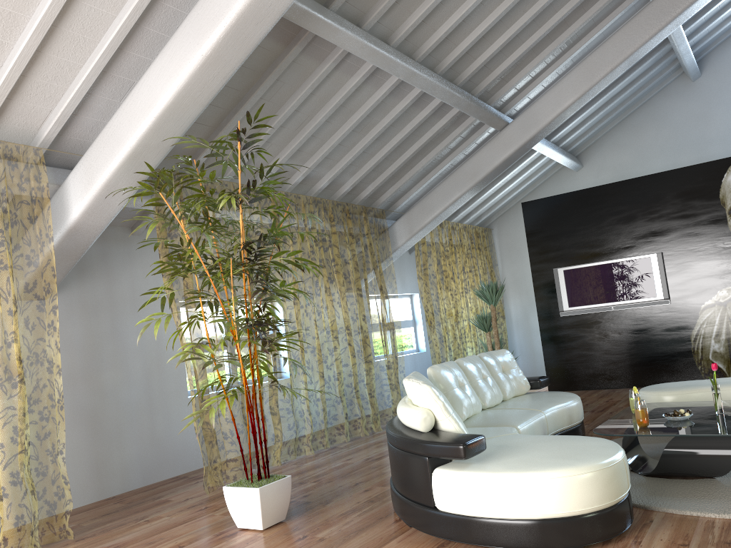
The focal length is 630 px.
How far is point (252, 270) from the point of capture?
4.01 meters

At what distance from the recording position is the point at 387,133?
660 centimetres

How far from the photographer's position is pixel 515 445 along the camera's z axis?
11.4 ft

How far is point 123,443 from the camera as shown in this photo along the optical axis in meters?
5.38

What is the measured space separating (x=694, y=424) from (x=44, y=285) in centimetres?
790

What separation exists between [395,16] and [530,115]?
2.55 m

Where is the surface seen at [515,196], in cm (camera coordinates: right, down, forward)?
(244, -127, 1034)

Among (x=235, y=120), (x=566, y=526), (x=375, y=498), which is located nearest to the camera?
(x=566, y=526)

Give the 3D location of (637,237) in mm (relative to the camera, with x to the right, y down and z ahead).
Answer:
(3401, -450, 7905)

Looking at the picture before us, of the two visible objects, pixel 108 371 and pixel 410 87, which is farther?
pixel 410 87

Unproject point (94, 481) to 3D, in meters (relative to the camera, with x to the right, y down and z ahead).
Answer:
(-2.19, 1.68, 5.11)

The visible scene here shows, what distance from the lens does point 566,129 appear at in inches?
345

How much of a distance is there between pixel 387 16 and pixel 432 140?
2.32m

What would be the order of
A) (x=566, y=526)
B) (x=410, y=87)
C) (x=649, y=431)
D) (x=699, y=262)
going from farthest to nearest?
(x=699, y=262)
(x=410, y=87)
(x=649, y=431)
(x=566, y=526)

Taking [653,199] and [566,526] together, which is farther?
[653,199]

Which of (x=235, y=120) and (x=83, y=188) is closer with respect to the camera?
(x=83, y=188)

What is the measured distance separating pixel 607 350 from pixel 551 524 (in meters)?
5.72

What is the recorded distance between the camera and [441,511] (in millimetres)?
3147

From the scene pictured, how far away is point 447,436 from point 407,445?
257 mm

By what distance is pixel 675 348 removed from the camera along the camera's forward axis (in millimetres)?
7660

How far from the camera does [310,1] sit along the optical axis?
4305 millimetres

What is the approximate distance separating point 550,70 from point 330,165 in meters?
2.75

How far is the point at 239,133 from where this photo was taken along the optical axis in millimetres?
3837
